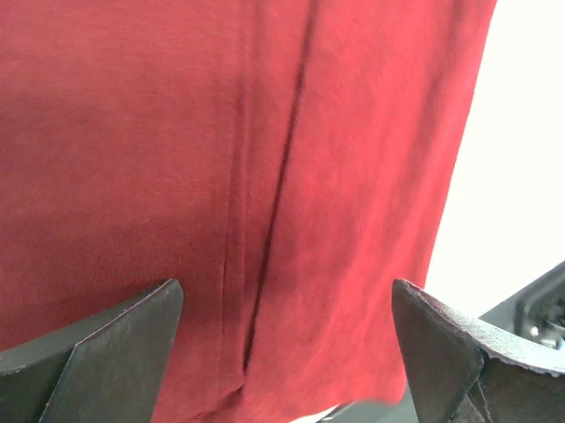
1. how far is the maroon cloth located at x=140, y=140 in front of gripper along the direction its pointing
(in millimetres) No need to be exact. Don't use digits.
twenty-two millimetres
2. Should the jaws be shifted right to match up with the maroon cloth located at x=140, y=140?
no
